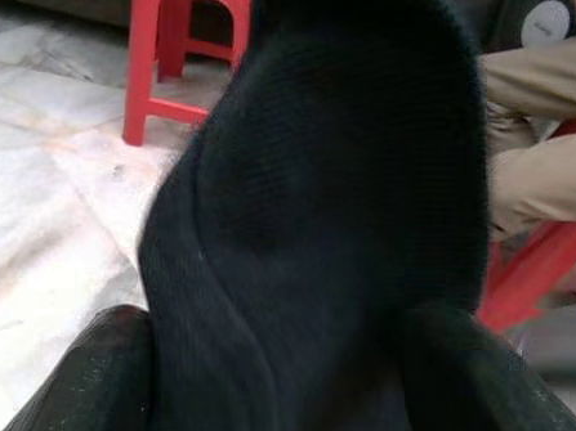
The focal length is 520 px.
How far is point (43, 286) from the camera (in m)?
0.953
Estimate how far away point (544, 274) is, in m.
0.973
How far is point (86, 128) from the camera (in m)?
1.218
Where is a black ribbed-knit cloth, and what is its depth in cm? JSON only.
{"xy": [318, 211], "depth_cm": 8.8}
